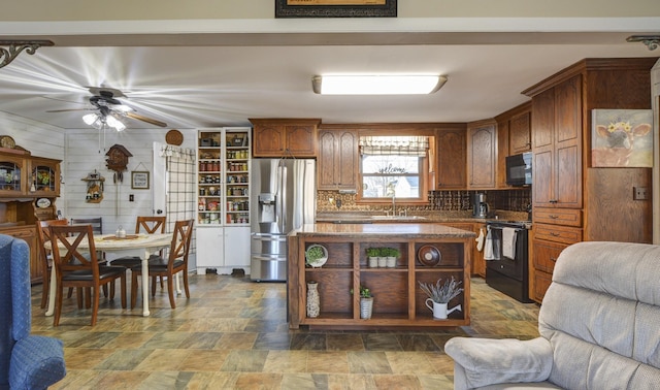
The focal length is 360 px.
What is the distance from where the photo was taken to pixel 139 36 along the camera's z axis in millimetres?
2145

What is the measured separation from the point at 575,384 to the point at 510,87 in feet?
10.6

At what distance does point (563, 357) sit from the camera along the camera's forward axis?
1505 mm

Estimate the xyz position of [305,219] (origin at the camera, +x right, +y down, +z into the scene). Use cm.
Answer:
(-35, 35, 525)

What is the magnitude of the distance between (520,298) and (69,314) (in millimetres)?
4880

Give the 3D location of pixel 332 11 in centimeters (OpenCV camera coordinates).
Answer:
(1, -105, 207)

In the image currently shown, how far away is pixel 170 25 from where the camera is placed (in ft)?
6.86

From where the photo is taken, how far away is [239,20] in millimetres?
2088

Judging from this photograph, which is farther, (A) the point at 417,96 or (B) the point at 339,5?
(A) the point at 417,96

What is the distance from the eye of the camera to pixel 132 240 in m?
3.73

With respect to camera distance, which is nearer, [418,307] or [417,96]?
[418,307]

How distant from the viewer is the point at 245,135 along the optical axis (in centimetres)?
583

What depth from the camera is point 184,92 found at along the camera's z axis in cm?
402

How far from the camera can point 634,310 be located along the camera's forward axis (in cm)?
135

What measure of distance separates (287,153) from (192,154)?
5.65 ft

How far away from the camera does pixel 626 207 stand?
3070 mm

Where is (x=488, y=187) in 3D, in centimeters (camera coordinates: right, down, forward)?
(236, -12, 539)

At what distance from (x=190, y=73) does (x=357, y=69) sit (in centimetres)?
158

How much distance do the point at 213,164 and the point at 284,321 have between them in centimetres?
320

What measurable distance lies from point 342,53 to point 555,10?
4.92 ft

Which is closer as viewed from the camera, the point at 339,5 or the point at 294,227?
the point at 339,5

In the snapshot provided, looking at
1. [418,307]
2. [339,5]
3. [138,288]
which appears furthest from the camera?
[138,288]

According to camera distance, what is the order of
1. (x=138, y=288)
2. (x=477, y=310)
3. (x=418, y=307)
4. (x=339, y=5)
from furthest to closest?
(x=138, y=288) > (x=477, y=310) > (x=418, y=307) > (x=339, y=5)
